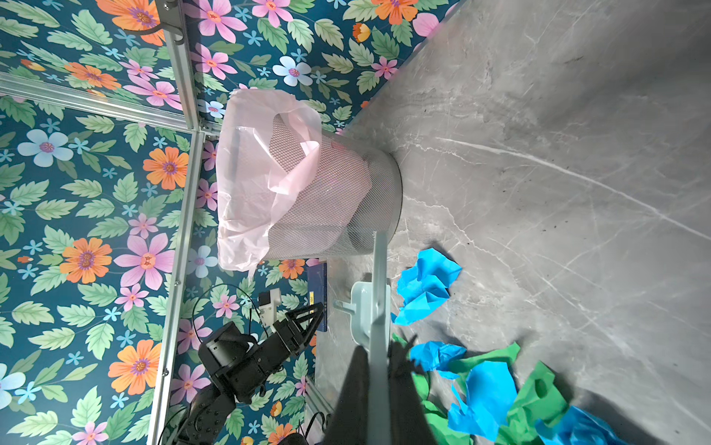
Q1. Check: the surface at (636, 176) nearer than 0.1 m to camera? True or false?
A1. false

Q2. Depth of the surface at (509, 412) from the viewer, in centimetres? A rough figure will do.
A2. Roughly 26 cm from the viewpoint.

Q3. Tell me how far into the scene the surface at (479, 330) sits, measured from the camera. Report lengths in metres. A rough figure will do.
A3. The depth is 0.31 m.

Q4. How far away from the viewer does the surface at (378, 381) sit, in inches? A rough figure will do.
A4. Close to 3 in.

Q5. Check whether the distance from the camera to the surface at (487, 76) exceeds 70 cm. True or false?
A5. false

